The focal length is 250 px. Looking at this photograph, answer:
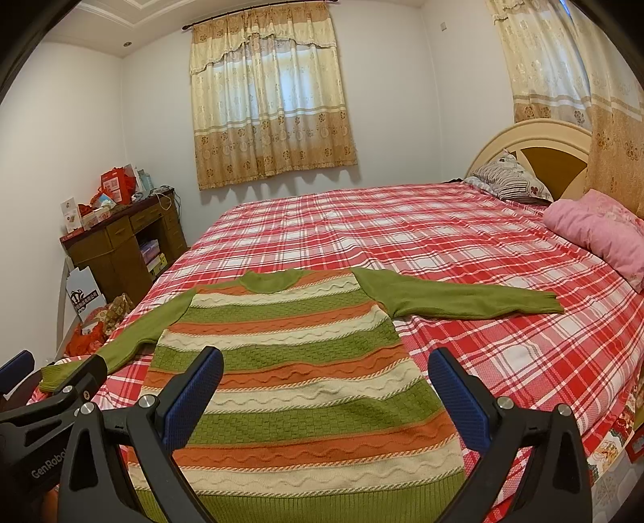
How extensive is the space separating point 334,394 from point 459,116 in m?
2.444

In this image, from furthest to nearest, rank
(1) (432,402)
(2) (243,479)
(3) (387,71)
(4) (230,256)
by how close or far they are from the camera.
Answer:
(3) (387,71) → (4) (230,256) → (1) (432,402) → (2) (243,479)

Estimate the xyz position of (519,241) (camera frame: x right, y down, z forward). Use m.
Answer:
(0.621, -0.114, 0.606)

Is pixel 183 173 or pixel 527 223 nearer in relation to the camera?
pixel 527 223

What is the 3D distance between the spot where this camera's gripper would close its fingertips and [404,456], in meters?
0.184

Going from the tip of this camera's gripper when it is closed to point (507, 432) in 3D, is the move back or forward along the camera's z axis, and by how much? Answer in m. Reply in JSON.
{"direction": "back", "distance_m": 0.080}

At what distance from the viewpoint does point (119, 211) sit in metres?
1.269

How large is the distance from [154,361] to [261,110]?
88.02 inches

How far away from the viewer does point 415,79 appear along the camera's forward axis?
1769 millimetres

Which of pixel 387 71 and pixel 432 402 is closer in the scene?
pixel 432 402

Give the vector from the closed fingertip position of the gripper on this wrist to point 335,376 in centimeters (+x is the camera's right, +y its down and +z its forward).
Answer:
(1.3, 9.1, 17.3)

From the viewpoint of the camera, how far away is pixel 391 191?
133.6cm

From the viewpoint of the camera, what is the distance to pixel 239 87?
1690mm

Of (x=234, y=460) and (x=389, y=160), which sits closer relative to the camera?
(x=234, y=460)

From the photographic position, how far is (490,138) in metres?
1.370

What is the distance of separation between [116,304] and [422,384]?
5.793ft

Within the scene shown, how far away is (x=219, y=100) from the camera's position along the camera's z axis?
1.718 meters

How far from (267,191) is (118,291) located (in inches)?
62.68

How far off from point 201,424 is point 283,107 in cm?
233.6

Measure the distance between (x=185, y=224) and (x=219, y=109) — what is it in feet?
3.997

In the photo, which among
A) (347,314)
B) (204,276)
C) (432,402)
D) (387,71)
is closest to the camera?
(432,402)

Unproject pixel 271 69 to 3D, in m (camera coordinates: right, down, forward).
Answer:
(-0.480, -1.899, 1.629)

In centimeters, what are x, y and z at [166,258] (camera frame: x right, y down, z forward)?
(-151.8, -18.1, 203.1)

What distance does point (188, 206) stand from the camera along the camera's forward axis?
2188 millimetres

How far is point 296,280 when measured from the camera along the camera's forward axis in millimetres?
533

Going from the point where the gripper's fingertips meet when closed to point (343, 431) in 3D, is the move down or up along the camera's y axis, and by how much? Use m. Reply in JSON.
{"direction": "down", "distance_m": 0.134}

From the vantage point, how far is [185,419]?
7.1cm
